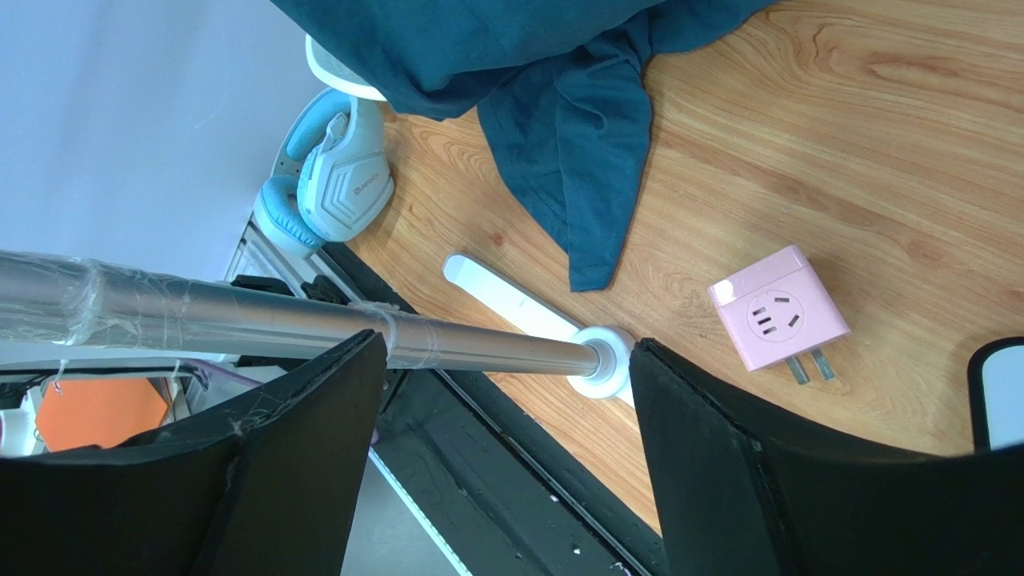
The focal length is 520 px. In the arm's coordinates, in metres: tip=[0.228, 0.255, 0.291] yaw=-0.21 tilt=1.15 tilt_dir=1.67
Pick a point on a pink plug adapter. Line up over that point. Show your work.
Pink plug adapter: pixel (780, 314)
Where the gripper would land: (721, 363)
Offset right in the image ≈ 0.049 m
Offset up in the image ≈ 0.027 m
Image right, in the arm's axes = (cos(yaw), sin(yaw)) = (cos(-0.21), sin(-0.21)) = (0.978, -0.208)
Image up, in the arm's axes = (-sin(yaw), cos(yaw)) = (0.208, 0.978)
Move = offset right · image right + offset up · image up = 0.049 · (0.978, -0.208) + 0.027 · (0.208, 0.978) = (0.054, 0.016) m
Goal = tip + move = (0.228, 0.255) + (0.054, 0.016) = (0.282, 0.271) m
Distance to move = √(0.054² + 0.016²) = 0.056 m
Lined up before the move (within 0.02 m)? 0.056 ≥ 0.02, so no
